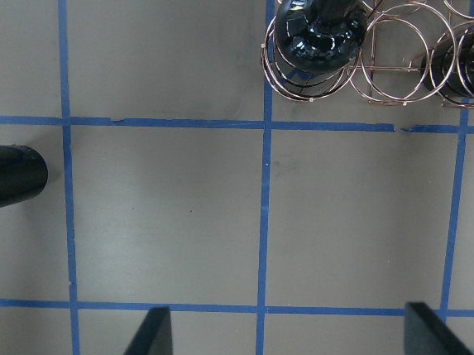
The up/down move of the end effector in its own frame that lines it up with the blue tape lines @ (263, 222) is 3 centimetres down.
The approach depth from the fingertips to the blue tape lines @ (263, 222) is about 32 centimetres.
